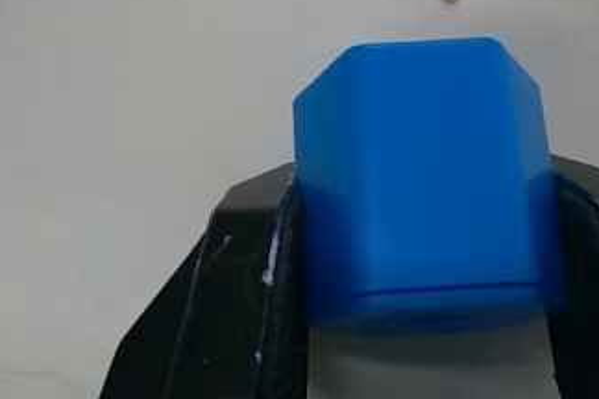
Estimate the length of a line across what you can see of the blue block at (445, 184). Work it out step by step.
Physical size ≈ 3.0 cm
Edge pixels: (300, 195), (554, 177)
Size in the image = √((554 - 300)² + (195 - 177)²) = 255 px
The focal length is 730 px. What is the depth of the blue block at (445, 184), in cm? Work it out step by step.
Depth = focal length × physical size / size in the image = 730 × 3.0 / 255 = 8.6 cm
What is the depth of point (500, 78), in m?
0.08
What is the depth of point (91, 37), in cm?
11.3
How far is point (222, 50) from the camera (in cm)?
11.1
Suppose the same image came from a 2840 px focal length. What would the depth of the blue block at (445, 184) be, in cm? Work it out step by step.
Depth = focal length × physical size / size in the image = 2840 × 3.0 / 255 = 33.4 cm
